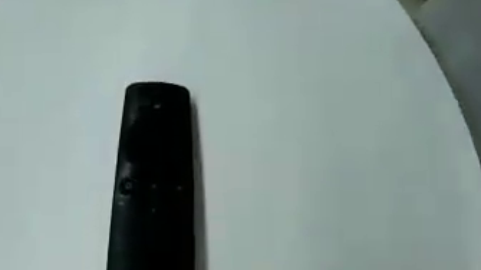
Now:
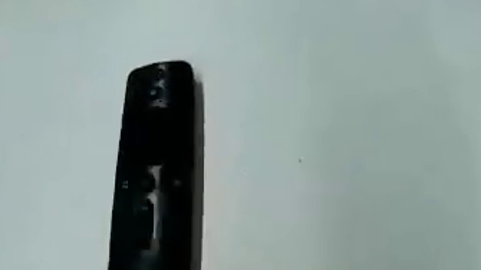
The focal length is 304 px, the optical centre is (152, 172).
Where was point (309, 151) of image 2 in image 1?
[27, 209]
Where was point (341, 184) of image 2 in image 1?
[40, 238]
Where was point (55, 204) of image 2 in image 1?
out of view
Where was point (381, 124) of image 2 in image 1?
[93, 191]
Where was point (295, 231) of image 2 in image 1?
[3, 267]
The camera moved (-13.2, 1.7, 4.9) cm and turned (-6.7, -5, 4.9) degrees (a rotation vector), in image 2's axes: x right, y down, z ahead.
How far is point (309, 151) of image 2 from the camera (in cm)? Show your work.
Same point in image 1: (27, 209)
Lens distortion: too large to triangulate
Depth ≈ 12.9 cm
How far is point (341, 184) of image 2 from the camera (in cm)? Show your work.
Same point in image 1: (40, 238)
Lens distortion: too large to triangulate
Depth ≈ 12.0 cm
